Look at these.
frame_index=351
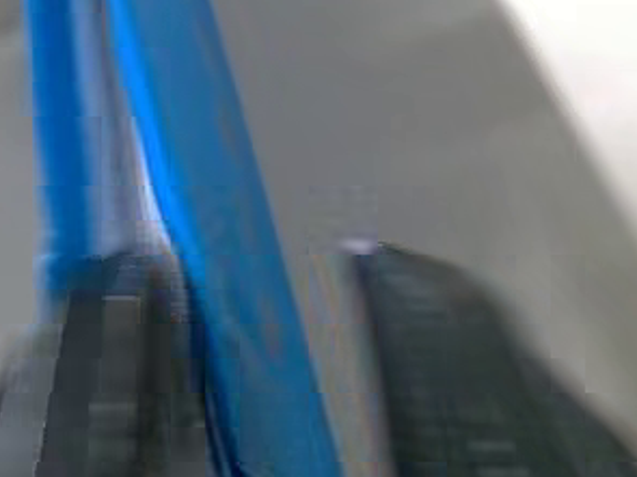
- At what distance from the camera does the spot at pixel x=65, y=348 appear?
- 74 mm
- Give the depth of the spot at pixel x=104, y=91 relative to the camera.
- 106 mm
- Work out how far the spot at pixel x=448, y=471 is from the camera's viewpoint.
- 69 mm
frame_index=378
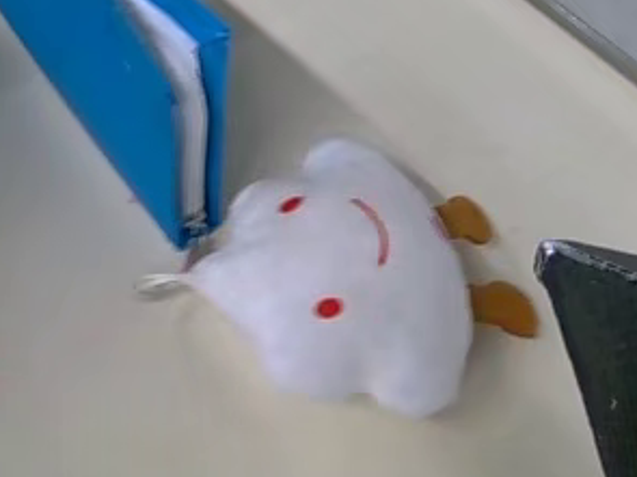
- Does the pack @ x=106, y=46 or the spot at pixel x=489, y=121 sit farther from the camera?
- the spot at pixel x=489, y=121
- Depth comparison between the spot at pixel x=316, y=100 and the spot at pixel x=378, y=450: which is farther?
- the spot at pixel x=316, y=100
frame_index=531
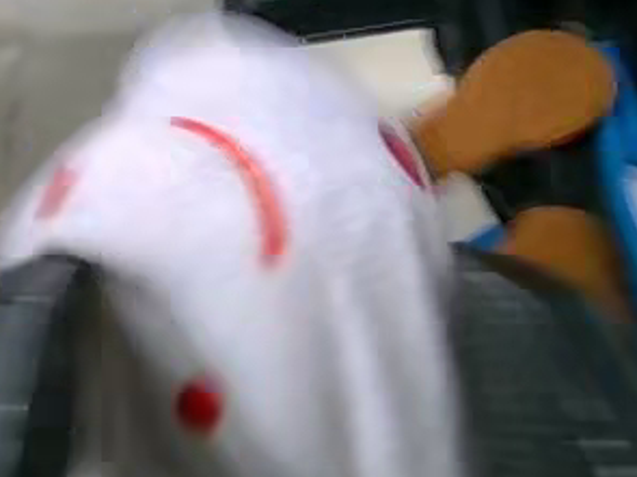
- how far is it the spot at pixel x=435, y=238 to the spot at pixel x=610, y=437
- 27 mm
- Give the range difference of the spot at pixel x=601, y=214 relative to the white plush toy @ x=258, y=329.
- 39 mm
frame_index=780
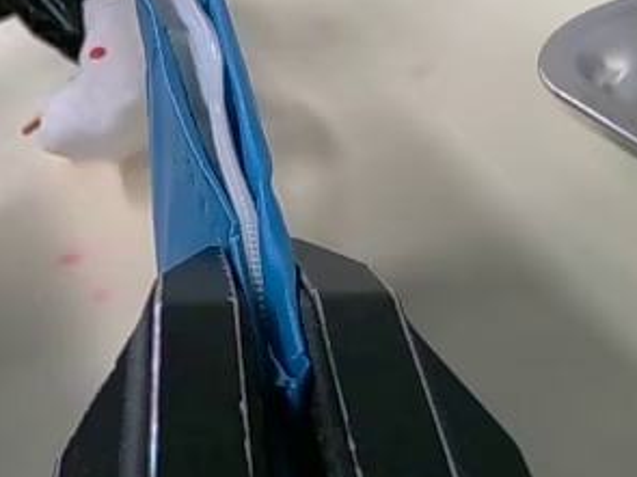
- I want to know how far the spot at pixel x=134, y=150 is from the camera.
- 314 mm
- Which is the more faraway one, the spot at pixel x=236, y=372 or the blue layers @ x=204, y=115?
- the blue layers @ x=204, y=115
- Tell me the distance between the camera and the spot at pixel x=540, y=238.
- 262 mm
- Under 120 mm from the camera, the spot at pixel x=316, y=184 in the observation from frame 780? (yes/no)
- no
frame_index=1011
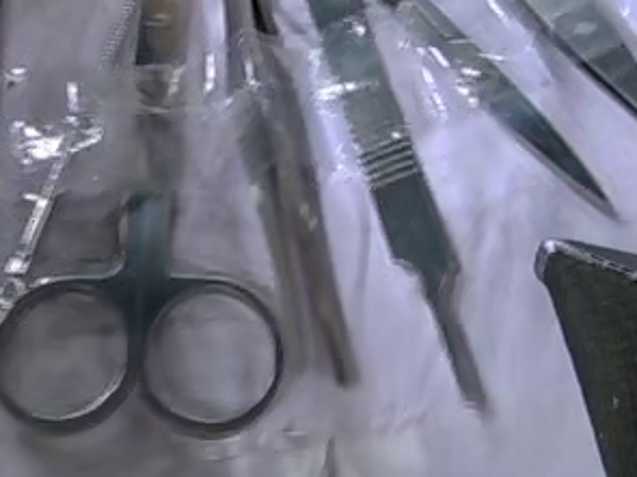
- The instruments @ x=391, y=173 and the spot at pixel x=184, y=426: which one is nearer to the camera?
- the spot at pixel x=184, y=426
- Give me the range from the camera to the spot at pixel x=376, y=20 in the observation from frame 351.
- 187 mm
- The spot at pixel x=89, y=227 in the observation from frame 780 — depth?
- 310 mm
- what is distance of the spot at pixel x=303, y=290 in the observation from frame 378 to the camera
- 240 mm
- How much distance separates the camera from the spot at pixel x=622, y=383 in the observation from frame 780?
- 215 mm
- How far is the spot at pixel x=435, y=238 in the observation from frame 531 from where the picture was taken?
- 88 mm
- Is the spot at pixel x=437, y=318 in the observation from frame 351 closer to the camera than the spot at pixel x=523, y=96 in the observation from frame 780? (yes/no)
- yes
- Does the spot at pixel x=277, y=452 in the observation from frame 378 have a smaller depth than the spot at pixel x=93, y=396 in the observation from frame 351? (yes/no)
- no
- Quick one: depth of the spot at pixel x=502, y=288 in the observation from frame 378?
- 281 mm
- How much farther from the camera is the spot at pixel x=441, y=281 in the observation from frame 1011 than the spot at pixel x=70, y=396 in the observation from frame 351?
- 62 mm
